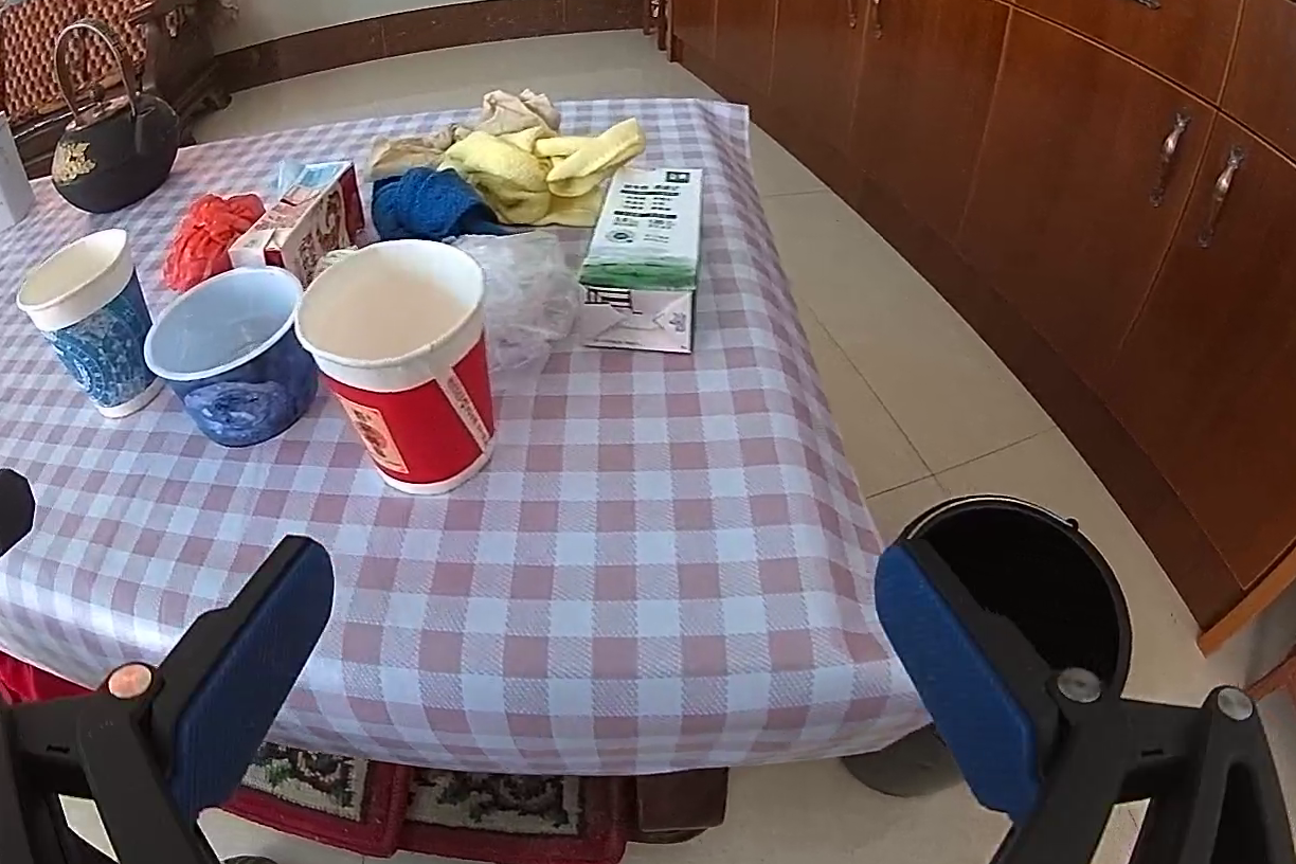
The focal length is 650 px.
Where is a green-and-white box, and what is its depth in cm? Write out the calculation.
Location: (639, 271)
Edges: (586, 254), (698, 261)
Apparent size = sqrt((698 - 586)^2 + (261 - 254)^2) = 112 px
True size: about 5.2 cm
Depth = focal length * true size / apparent size = 650 * 5.2 / 112 = 30.2 cm
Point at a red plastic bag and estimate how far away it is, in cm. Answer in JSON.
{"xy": [198, 252], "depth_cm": 33.8}
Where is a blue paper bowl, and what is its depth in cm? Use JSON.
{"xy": [221, 315], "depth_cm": 29.6}
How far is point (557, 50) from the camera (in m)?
2.350
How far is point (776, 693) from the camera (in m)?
0.188
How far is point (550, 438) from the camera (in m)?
0.270
